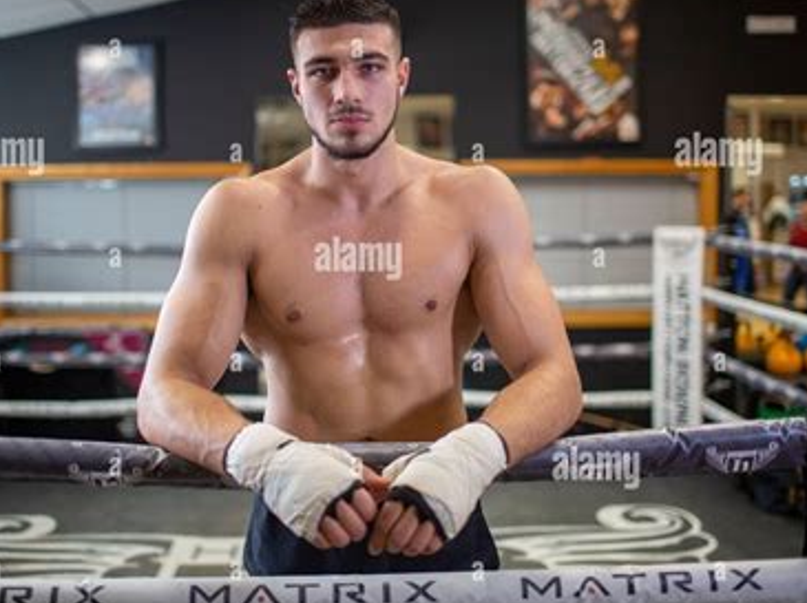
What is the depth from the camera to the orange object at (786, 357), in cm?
287.9
